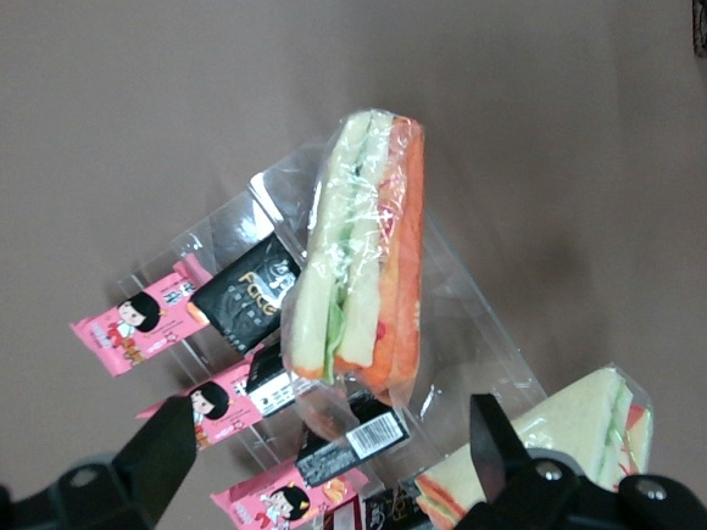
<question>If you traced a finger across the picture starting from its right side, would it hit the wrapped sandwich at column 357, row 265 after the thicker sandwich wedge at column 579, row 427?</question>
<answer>yes</answer>
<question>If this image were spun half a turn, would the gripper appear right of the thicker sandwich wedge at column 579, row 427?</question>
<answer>yes</answer>
